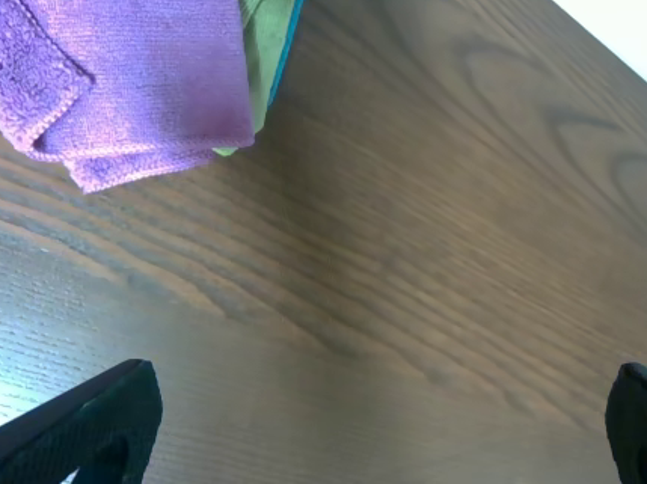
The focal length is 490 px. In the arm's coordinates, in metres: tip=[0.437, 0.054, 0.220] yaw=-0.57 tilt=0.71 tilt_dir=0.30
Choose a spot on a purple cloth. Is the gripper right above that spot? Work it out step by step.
Purple cloth: pixel (92, 24)
Where the gripper would land: (192, 287)
Offset right in the image ≈ -0.056 m
Offset up in the image ≈ 0.115 m
Image right, in the arm's axes = (cos(yaw), sin(yaw)) = (cos(-0.57), sin(-0.57)) = (0.842, -0.540)
Image up, in the arm's axes = (-sin(yaw), cos(yaw)) = (0.540, 0.842)
Move = offset right × image right + offset up × image up = -0.056 × (0.842, -0.540) + 0.115 × (0.540, 0.842) = (0.015, 0.127) m
Goal = tip + move = (0.437, 0.054) + (0.015, 0.127) = (0.452, 0.181) m
Length of the move = √(0.015² + 0.127²) = 0.128 m
Lined up (within 0.02 m)? 0.128 ≥ 0.02, so no
